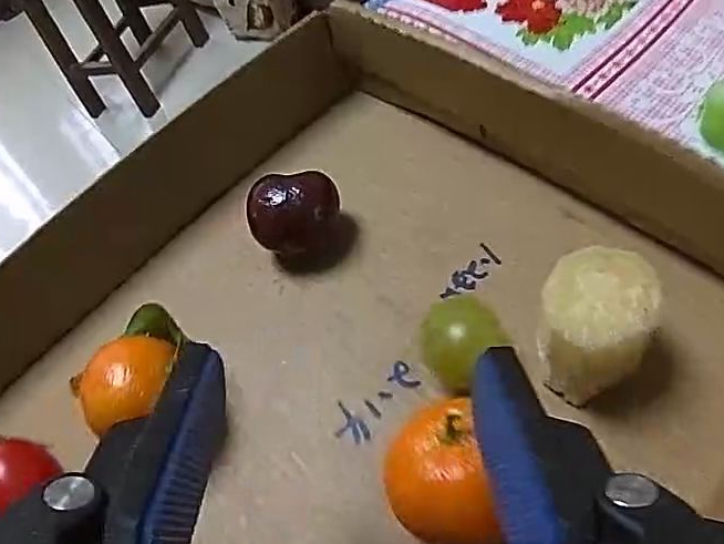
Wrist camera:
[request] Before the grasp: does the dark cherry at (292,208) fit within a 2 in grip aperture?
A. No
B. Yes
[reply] B.
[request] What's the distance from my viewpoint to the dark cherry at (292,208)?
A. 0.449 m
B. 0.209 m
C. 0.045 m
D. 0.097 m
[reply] B.
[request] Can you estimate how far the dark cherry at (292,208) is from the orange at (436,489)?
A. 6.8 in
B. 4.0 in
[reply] B.
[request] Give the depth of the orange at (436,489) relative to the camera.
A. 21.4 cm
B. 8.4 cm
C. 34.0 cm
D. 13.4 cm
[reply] D.
